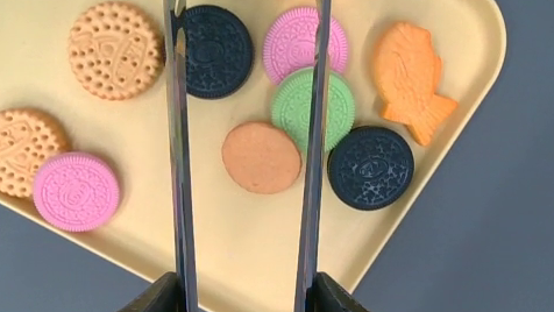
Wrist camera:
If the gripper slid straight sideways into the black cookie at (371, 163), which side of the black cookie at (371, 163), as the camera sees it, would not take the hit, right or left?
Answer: Right.
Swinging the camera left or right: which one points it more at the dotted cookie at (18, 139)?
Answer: Left.
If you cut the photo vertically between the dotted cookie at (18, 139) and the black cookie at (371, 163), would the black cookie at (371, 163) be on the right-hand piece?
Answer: Yes.
